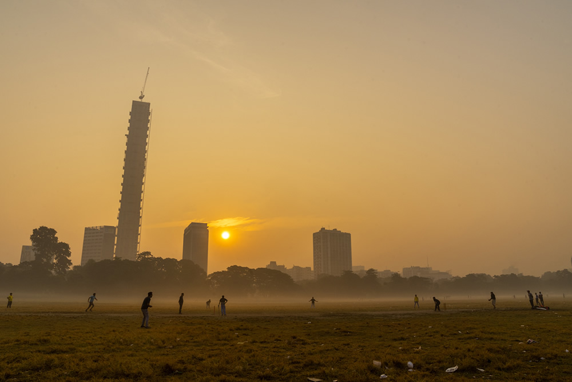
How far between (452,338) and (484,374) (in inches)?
322

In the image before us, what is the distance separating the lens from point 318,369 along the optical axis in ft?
42.0

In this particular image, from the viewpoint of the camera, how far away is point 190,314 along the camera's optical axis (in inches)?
1727

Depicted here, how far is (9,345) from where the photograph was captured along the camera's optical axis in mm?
16656

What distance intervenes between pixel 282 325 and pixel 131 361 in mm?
16417

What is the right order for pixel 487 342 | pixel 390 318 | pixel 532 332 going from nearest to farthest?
pixel 487 342, pixel 532 332, pixel 390 318

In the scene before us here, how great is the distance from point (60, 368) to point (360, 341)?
13.8 meters

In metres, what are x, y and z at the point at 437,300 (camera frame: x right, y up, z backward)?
(20.13, -14.56, -48.66)

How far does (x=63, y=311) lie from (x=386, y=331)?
4032cm

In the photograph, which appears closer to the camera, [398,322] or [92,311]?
[398,322]

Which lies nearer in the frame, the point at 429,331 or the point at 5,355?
the point at 5,355

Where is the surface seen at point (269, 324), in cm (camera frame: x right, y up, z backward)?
(-136, -1075, -2959)

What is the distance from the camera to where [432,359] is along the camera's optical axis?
1406 centimetres

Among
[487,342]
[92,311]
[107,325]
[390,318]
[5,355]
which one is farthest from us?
[92,311]

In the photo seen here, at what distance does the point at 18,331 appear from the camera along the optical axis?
2244cm

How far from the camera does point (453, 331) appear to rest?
2281cm

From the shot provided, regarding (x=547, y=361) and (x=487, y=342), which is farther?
(x=487, y=342)

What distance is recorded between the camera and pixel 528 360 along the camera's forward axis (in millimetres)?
13898

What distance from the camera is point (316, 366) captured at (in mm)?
13398

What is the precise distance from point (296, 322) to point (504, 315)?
21954 mm

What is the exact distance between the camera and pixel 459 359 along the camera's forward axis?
13.9 metres

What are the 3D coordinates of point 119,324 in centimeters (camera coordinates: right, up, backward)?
(-1280, -1026, -2827)

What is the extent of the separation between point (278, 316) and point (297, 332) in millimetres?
15753
